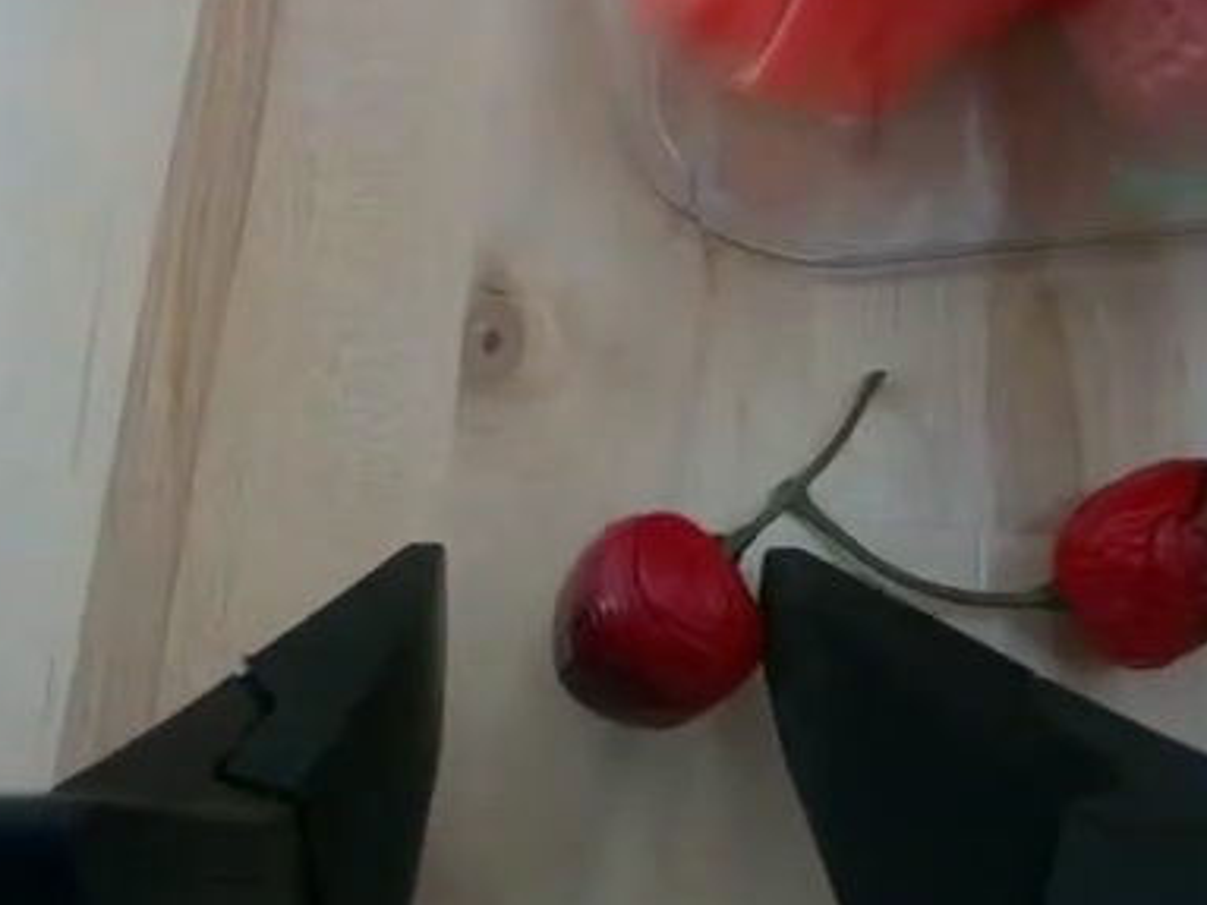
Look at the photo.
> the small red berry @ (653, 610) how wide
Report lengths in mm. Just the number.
22
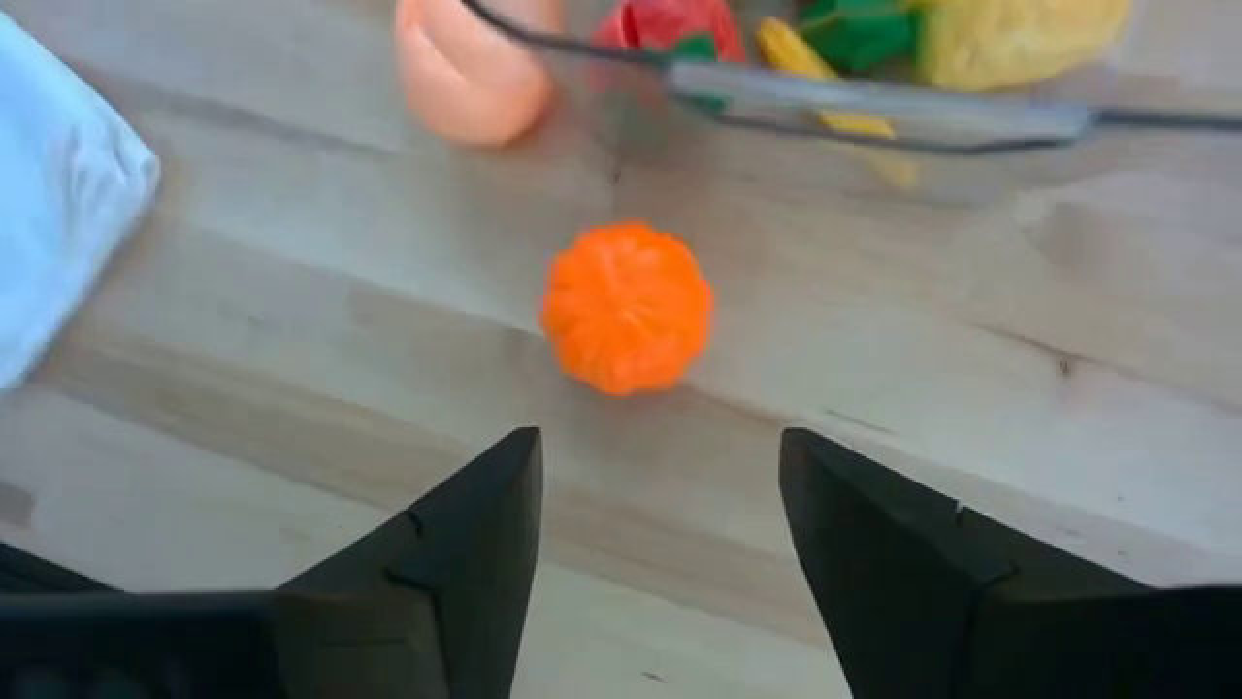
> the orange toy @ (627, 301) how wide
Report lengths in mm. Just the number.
47
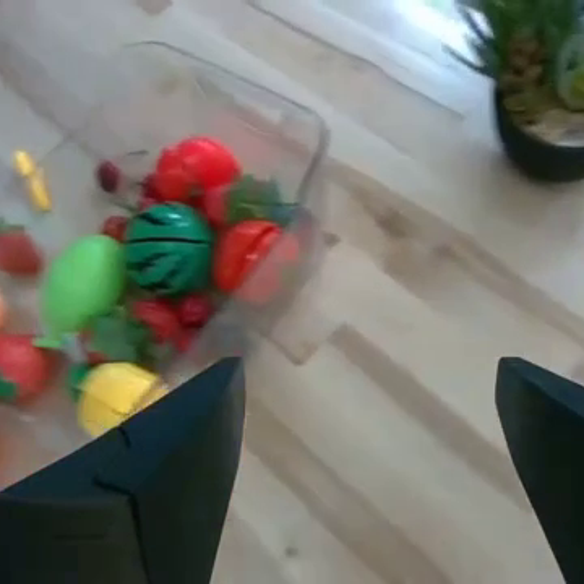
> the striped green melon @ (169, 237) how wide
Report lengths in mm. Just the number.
55
